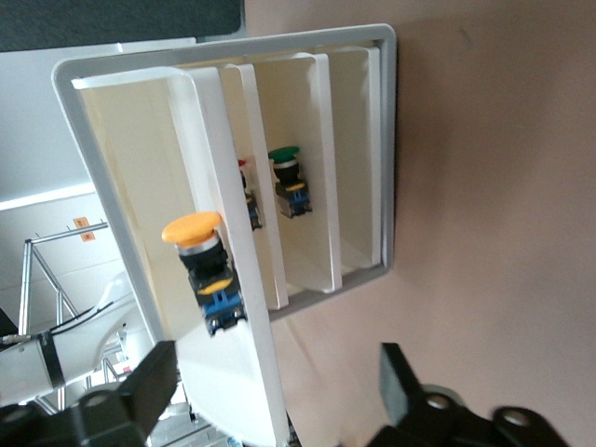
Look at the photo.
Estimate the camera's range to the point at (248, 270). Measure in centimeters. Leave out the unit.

27.8

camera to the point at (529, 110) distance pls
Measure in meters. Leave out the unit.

0.252

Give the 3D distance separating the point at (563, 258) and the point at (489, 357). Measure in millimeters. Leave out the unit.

137

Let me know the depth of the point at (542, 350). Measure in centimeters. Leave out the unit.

29.1

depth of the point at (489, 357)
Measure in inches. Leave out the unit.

13.6

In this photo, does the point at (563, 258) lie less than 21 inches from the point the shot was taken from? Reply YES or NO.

YES.

